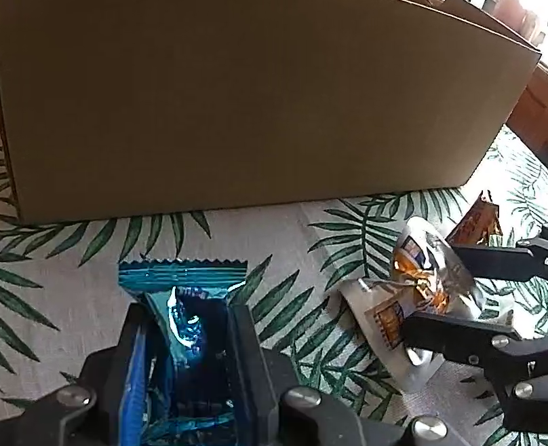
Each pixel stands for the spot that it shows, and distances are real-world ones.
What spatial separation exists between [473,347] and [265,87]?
0.134 meters

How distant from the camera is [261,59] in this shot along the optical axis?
14.7cm

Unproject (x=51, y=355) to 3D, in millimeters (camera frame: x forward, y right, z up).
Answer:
(132, -79, -50)

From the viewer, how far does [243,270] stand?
121mm

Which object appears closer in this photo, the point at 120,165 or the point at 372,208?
the point at 120,165

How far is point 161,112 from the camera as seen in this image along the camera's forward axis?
5.88 inches

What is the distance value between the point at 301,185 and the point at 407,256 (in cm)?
6.6

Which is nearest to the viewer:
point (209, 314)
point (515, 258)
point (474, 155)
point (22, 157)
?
point (209, 314)

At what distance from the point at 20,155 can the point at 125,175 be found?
0.046 metres

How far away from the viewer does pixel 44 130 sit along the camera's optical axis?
5.26 inches

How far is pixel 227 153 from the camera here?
0.591 ft

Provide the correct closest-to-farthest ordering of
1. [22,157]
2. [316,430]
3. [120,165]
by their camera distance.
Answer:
[316,430] → [22,157] → [120,165]

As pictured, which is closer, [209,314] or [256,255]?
[209,314]

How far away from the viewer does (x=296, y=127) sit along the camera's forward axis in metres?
0.184

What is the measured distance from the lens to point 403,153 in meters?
0.232

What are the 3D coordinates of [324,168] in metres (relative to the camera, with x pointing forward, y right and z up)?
(0.216, 0.027, 0.028)

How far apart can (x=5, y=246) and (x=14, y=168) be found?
0.128 feet

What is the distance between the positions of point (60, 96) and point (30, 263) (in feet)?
0.245

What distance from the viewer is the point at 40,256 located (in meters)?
0.159

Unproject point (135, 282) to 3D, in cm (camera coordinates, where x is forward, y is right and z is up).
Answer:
(10.9, -3.8, -1.6)

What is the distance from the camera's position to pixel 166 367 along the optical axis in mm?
102

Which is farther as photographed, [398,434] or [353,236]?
[353,236]
